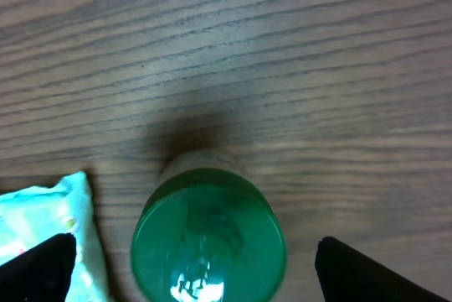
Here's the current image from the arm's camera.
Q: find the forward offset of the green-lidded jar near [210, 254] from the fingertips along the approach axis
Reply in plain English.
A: The approach-axis offset between the TCP and the green-lidded jar near [210, 254] is 0.007 meters.
